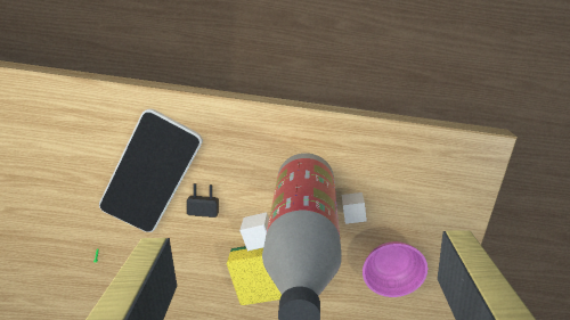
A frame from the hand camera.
sideways move to pixel (372, 164): 8.0 cm to the right
fingertips → the block @ (254, 230): 37.9 cm
claw tip to the block @ (353, 207) distance: 36.6 cm
